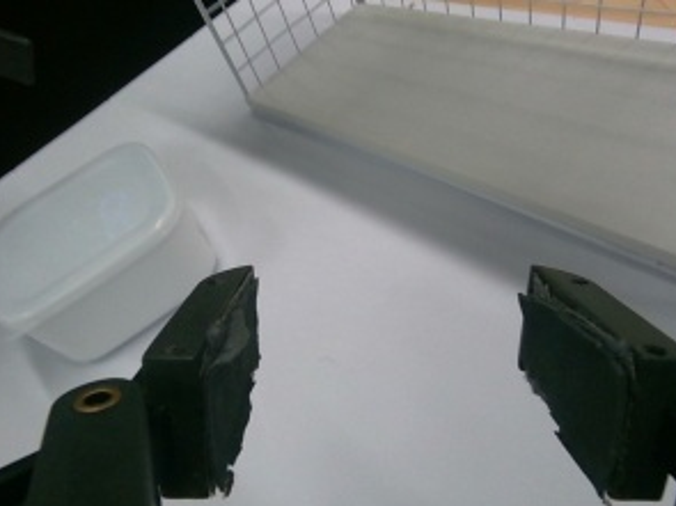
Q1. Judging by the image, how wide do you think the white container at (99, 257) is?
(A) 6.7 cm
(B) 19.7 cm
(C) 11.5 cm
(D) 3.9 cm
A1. C

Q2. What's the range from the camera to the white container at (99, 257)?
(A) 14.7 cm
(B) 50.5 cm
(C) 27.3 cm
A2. C

